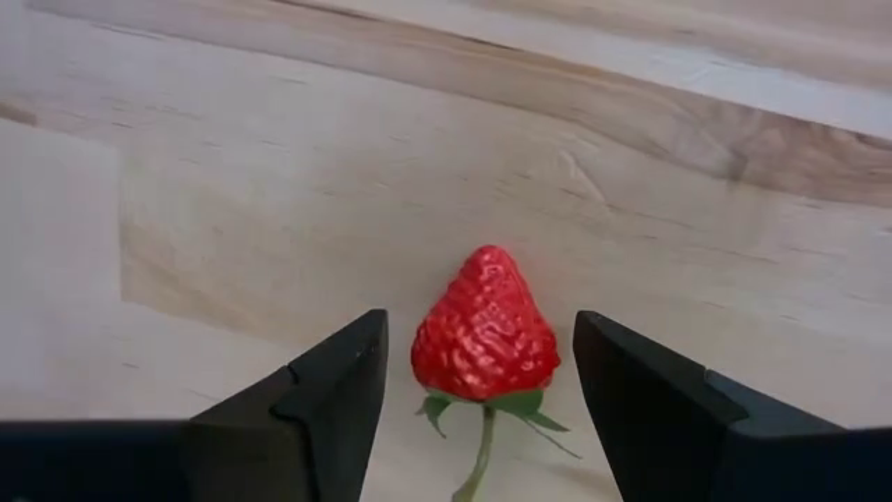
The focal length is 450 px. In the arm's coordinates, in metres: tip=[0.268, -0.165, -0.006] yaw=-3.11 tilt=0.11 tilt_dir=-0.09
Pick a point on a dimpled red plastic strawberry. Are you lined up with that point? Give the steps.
Dimpled red plastic strawberry: pixel (485, 332)
Going straight down, the gripper lands at: (491, 334)
Error right in the image ≈ -0.002 m
Error up in the image ≈ 0.008 m
Image right, in the arm's axes = (cos(yaw), sin(yaw)) = (cos(-3.11), sin(-3.11)) = (-1.000, -0.032)
Image up, in the arm's axes = (-sin(yaw), cos(yaw)) = (0.032, -1.000)
Move = error right × image right + error up × image up = -0.002 × (-1.000, -0.032) + 0.008 × (0.032, -1.000) = (0.002, -0.008) m
New position = tip + move = (0.268, -0.165) + (0.002, -0.008) = (0.270, -0.173) m
Length of the move = √(0.002² + (-0.008)²) = 0.008 m
Lined up (within 0.02 m)? 0.008 < 0.02, so yes
